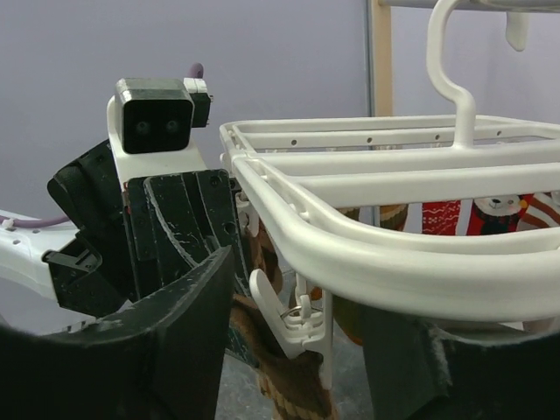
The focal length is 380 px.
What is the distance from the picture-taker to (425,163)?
23.8 centimetres

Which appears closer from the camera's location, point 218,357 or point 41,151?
point 218,357

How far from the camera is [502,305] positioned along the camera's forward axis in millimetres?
83

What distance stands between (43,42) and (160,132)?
569mm

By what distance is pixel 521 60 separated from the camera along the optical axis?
539 mm

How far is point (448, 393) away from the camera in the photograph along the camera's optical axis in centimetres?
6.0

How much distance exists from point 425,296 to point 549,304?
31 millimetres

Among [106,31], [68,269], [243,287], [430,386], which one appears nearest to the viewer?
[430,386]

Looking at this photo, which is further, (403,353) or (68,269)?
(68,269)

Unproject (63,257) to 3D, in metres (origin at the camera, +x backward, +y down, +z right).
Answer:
(-0.337, 0.042, -0.188)

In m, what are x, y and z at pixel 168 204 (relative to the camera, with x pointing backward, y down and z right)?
(-0.225, -0.003, -0.065)

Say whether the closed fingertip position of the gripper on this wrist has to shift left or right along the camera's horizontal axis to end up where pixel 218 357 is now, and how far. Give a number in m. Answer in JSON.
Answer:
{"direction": "left", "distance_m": 0.025}

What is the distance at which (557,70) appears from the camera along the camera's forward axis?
1.632 ft

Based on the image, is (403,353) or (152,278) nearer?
(403,353)

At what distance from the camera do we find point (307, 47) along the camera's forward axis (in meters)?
0.797

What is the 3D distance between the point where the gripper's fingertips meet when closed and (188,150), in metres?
0.146

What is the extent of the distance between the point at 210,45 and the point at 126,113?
1.893 ft

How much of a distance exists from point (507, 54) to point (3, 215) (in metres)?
0.686

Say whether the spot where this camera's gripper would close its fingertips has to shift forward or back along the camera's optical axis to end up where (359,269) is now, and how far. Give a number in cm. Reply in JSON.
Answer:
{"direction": "back", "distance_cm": 6.1}

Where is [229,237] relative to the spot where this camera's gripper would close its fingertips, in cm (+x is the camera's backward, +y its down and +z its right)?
(-8.2, -0.1, -3.6)

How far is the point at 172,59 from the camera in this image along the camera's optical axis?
0.723 meters

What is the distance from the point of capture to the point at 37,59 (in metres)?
0.656

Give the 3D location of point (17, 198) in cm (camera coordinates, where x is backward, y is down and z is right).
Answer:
(-72.8, -2.2, -49.1)

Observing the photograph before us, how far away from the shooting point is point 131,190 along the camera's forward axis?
229 millimetres

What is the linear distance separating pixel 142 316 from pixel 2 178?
0.788 metres

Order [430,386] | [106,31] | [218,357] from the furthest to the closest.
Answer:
[106,31], [218,357], [430,386]

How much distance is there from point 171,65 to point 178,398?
737 mm
